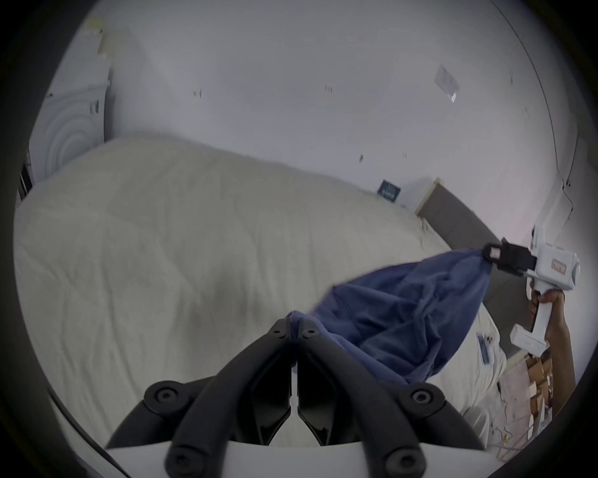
Operator: Would the spot at pixel (315,269) be more than 22cm from the camera in this shot? (Y/N)
Robot: Y
Operator: Tell me if the spot at pixel (257,274) is nearer to the camera than 50cm. (Y/N)
Robot: Y
Operator: How far from the camera would you say the spot at pixel (165,278) is? I need it in cm.
Robot: 26.8
